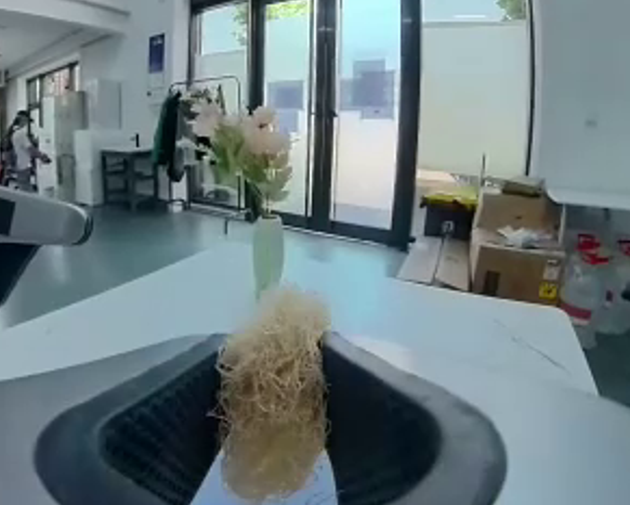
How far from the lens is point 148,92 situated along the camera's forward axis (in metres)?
3.17

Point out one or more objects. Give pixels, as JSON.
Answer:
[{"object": "sponge", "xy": [276, 417]}]

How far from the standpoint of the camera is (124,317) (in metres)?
0.45

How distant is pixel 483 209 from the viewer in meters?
1.95

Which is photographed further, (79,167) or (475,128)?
(79,167)

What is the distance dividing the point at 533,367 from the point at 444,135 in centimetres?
242.3

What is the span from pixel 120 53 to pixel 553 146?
4.67 m

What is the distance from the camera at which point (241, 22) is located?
2.74 metres

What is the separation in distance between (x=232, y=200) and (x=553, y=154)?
118.14 inches

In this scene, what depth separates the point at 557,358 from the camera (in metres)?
0.41

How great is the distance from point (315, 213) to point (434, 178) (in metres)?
1.11

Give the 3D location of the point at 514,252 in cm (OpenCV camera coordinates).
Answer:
(103.2, 3.6, 161.8)

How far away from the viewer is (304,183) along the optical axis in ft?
9.93

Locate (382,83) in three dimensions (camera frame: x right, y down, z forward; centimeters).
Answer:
(59.5, -137.9, 247.5)

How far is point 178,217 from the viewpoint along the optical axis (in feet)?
11.16

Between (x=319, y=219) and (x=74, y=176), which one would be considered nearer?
(x=319, y=219)

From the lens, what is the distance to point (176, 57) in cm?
294.0

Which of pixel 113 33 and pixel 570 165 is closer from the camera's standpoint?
pixel 570 165
